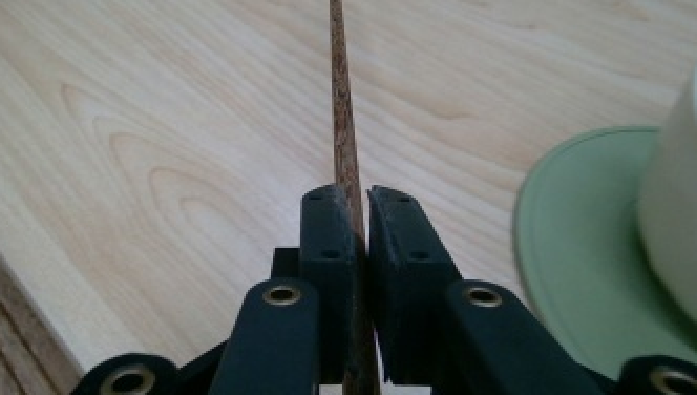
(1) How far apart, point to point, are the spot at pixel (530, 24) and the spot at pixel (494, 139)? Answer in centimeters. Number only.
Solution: 10.9
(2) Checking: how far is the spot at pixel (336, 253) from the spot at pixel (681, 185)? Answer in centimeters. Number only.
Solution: 11.2
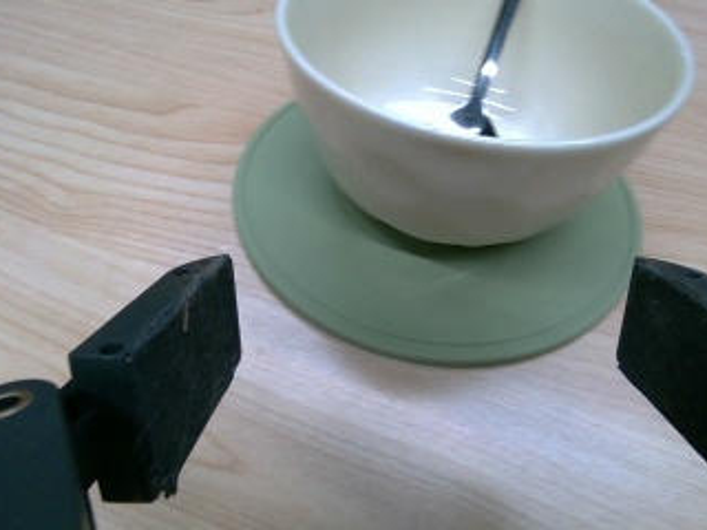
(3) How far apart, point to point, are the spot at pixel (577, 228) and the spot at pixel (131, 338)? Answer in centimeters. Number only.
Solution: 16.1
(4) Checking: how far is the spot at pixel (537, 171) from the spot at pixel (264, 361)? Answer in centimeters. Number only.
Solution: 9.5
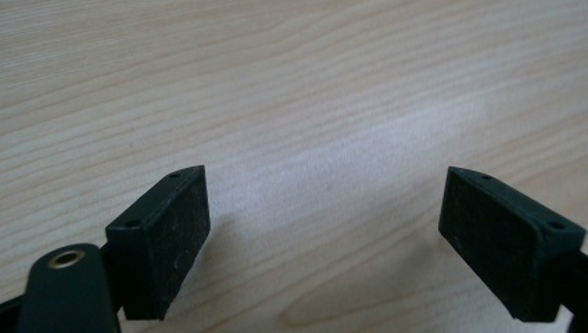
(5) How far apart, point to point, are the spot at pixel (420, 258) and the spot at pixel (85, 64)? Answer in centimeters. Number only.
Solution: 17.1
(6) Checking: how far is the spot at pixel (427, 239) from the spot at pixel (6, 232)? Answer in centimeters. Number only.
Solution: 15.3
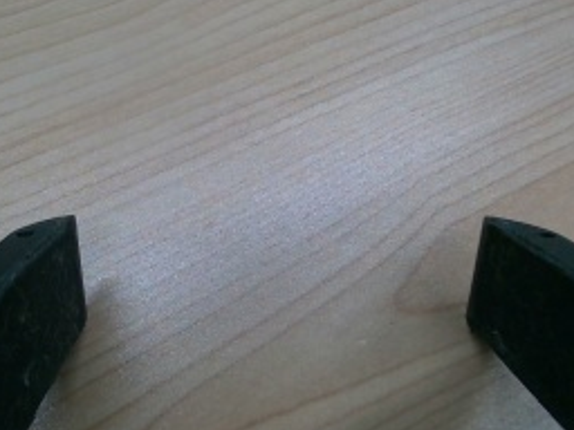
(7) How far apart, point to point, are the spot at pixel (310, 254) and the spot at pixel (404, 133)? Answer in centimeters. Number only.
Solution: 4.4
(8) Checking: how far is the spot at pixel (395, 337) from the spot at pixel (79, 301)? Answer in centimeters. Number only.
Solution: 6.6
